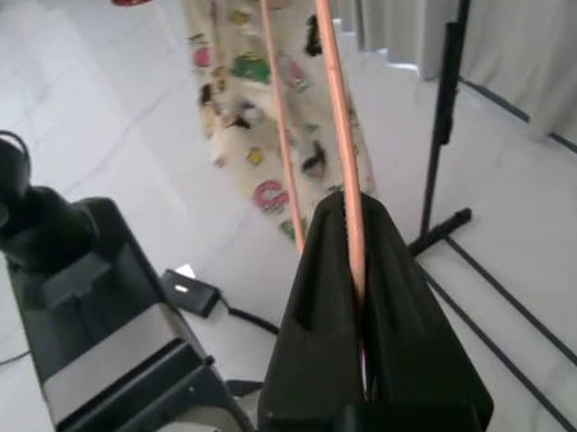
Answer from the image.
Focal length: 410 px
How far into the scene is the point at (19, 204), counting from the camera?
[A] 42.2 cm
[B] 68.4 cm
[A] 42.2 cm
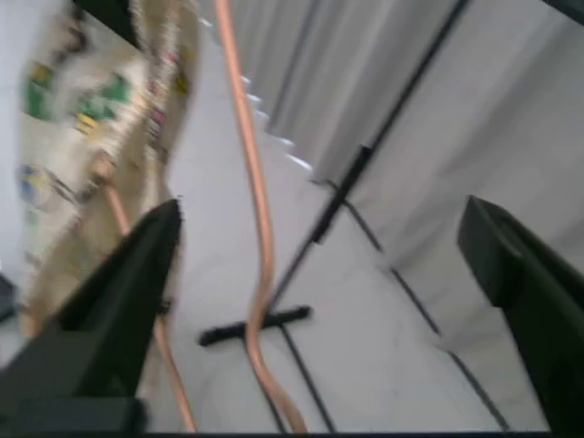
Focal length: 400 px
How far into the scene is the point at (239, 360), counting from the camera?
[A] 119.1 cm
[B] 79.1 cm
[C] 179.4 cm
[A] 119.1 cm
